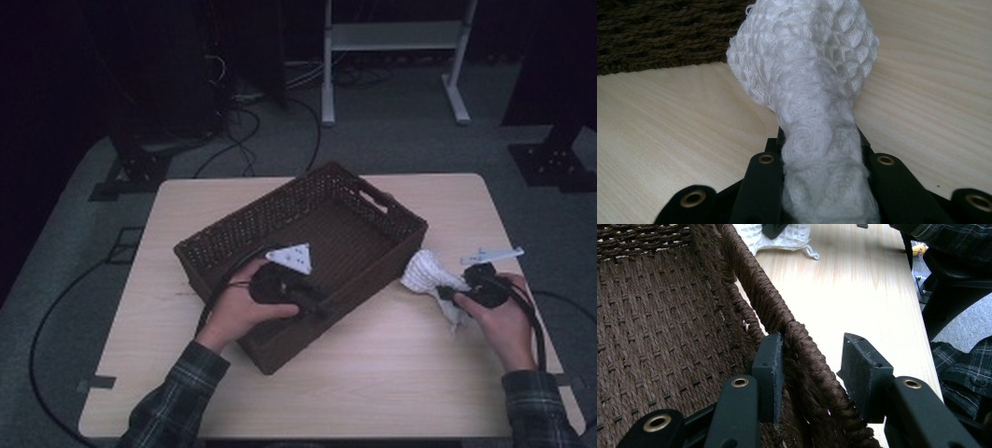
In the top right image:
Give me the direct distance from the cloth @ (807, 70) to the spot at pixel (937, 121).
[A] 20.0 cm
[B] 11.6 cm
[B]
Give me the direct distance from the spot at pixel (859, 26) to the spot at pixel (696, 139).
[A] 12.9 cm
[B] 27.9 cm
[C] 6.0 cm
[A]
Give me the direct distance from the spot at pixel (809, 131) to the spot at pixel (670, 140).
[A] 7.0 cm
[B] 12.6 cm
[B]
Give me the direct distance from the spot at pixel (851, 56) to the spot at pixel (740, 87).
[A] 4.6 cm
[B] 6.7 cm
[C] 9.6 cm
[C]
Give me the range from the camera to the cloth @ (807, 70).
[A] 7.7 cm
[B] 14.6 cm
[A]
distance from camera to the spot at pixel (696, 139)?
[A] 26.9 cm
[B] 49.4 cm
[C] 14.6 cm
[C]
